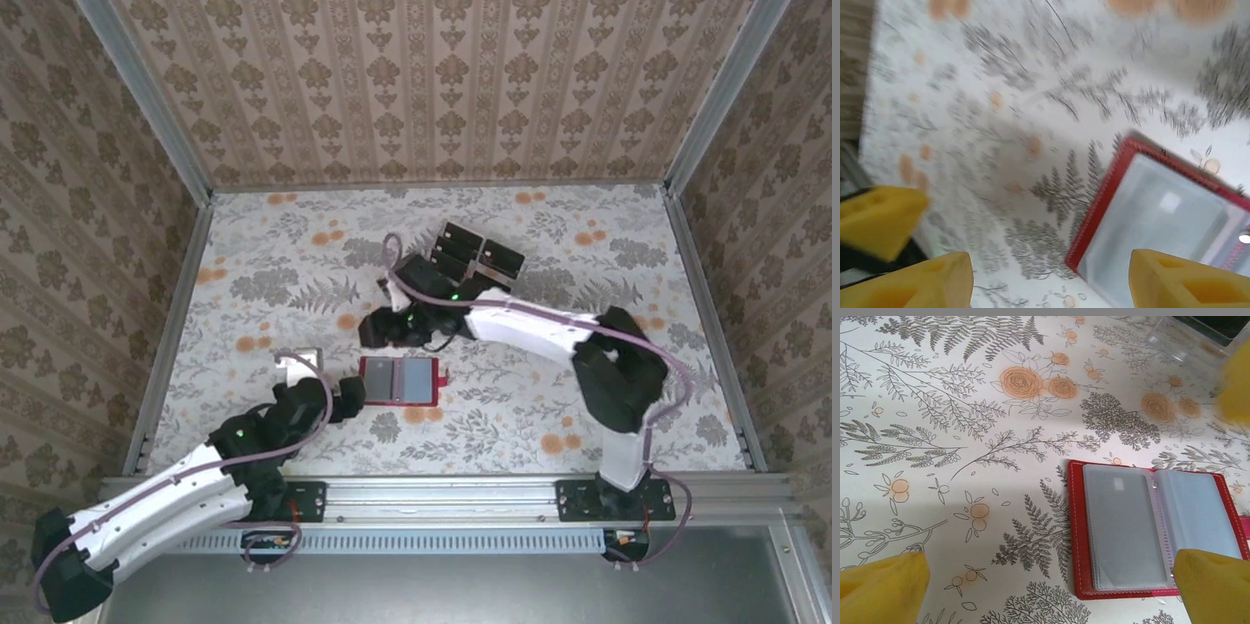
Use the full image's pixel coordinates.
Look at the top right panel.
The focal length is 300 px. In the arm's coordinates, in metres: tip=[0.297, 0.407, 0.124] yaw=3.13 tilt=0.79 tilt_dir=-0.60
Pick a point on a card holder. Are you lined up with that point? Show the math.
Card holder: pixel (1161, 219)
Going straight down, the gripper lands at: (1167, 204)
Gap right in the image ≈ -0.003 m
Gap up in the image ≈ -0.009 m
Image right, in the arm's axes = (cos(yaw), sin(yaw)) = (cos(3.13), sin(3.13)) = (-1.000, 0.012)
Image up, in the arm's axes = (-sin(yaw), cos(yaw)) = (-0.012, -1.000)
Move = gap right · image right + gap up · image up = -0.003 · (-1.000, 0.012) + (-0.009) · (-0.012, -1.000) = (0.003, 0.009) m
Goal = tip + move = (0.297, 0.407) + (0.003, 0.009) = (0.300, 0.416) m
Length of the move = √(0.003² + 0.009²) = 0.009 m
Lined up (within 0.02 m)? 0.009 < 0.02, so yes
